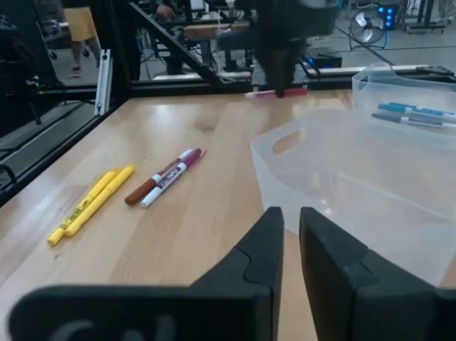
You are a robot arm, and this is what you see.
I need to line up with the empty tub at (x=387, y=186). How far sideways? [centimetres]
13.7 to the right

Question for the scene: gripper goes 40 centimeters ahead in its facing direction — is the empty tub at (x=387, y=186) still beyond it?
nope

